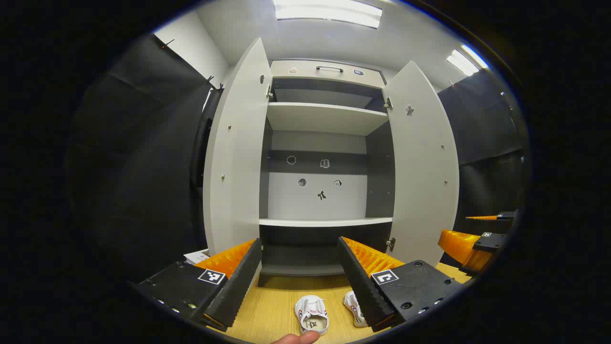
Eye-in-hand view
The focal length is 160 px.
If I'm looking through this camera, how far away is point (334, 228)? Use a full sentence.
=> Relative to the camera, point (334, 228) sits at a depth of 659 mm.
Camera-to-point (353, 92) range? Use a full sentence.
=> The distance from the camera to point (353, 92) comes out to 580 mm.
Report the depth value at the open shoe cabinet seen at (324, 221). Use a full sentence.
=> The open shoe cabinet seen at (324, 221) is at a depth of 426 mm.
